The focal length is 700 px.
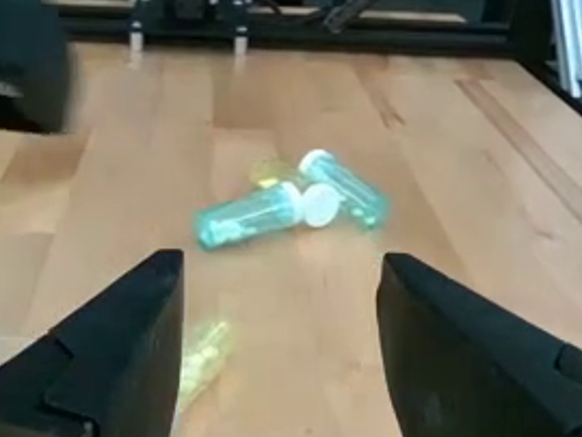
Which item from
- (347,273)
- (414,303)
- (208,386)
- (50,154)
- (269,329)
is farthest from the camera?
(50,154)

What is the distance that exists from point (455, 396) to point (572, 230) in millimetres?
453

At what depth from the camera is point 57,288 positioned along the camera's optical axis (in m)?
0.384

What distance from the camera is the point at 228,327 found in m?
0.367

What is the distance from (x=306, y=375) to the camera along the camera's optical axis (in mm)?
348

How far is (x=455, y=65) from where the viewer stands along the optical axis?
817 mm

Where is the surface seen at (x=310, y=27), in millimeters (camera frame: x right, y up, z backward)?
(22, 222, -801)

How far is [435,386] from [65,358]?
4.3 cm

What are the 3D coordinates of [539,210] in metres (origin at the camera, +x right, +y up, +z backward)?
(0.177, 0.006, -0.522)

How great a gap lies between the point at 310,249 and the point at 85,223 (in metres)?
0.145

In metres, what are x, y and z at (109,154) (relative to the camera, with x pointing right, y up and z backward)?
(-0.141, 0.050, -0.531)

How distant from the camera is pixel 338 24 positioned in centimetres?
80.5

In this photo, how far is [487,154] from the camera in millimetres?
600

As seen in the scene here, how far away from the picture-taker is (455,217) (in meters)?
0.499

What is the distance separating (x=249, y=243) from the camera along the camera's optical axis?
0.444 m

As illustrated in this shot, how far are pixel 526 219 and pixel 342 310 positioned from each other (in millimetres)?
182

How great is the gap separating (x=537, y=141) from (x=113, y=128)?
1.222 feet

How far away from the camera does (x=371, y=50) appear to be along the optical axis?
0.814 meters

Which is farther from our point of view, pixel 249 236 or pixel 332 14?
pixel 332 14

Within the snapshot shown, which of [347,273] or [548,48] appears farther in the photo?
[548,48]

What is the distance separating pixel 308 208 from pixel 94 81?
0.324 metres

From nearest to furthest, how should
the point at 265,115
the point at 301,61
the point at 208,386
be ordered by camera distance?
the point at 208,386, the point at 265,115, the point at 301,61
